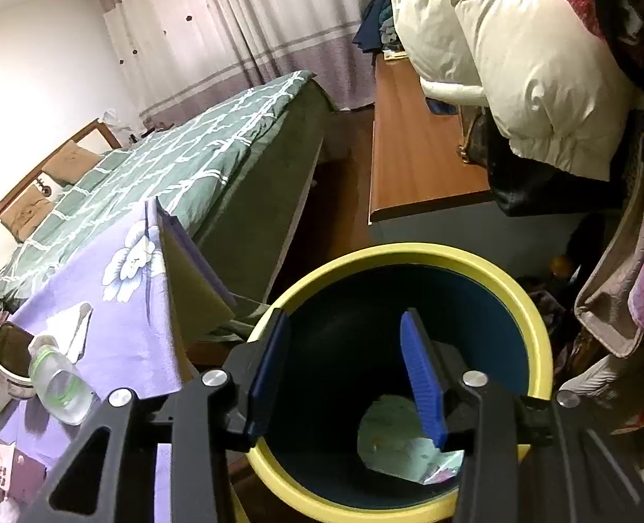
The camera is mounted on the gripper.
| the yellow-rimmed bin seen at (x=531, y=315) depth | 18.4 cm. |
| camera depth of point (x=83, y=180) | 190.4 cm. |
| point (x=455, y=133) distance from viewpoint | 63.0 cm. |
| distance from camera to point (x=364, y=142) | 209.0 cm. |
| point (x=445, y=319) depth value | 29.0 cm. |
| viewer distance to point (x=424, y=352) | 9.0 cm. |
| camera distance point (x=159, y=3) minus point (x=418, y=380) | 194.1 cm. |
